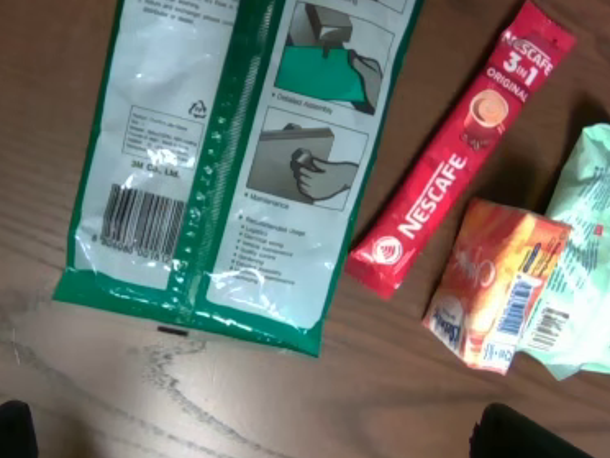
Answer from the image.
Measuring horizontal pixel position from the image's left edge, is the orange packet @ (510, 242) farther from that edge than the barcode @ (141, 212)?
Yes
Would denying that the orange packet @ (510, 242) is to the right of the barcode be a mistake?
Yes
